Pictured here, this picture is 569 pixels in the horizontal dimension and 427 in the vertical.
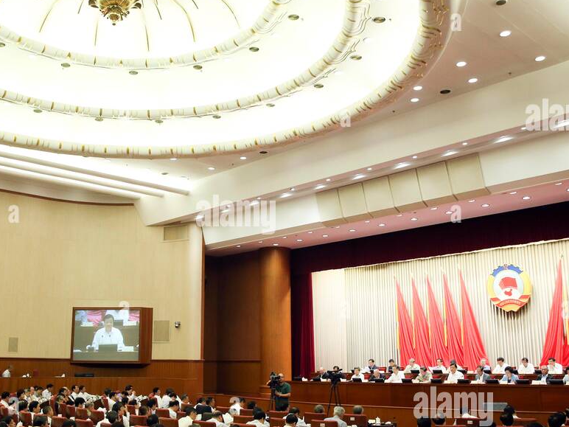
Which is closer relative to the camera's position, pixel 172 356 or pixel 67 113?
pixel 67 113

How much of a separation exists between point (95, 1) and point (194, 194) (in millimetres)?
8114

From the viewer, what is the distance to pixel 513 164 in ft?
41.8

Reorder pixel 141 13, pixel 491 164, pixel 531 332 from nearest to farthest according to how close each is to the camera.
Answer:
pixel 141 13, pixel 491 164, pixel 531 332

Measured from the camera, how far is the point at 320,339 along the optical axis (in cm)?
2001

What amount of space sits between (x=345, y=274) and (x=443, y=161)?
7497 millimetres

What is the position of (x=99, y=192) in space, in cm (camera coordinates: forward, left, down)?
(1811, 552, -61)

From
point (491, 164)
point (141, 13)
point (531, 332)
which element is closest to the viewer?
point (141, 13)

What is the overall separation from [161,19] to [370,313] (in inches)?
455

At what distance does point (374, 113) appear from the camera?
11711mm

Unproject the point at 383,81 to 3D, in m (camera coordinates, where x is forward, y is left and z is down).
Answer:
(11.35, -1.75, -2.34)

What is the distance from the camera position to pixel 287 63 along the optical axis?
38.1 ft

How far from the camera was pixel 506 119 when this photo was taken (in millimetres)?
11157

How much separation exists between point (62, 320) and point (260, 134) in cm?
821

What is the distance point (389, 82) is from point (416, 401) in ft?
22.3

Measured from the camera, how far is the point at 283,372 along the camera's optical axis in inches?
737

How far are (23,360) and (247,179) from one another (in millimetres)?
7947

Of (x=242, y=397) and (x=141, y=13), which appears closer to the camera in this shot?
(x=141, y=13)

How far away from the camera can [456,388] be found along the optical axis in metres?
12.7

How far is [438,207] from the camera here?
1504cm

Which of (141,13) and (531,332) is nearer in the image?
(141,13)

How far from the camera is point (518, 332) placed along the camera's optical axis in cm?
1627

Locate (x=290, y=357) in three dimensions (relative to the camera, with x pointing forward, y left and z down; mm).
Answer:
(19140, -160, 4507)
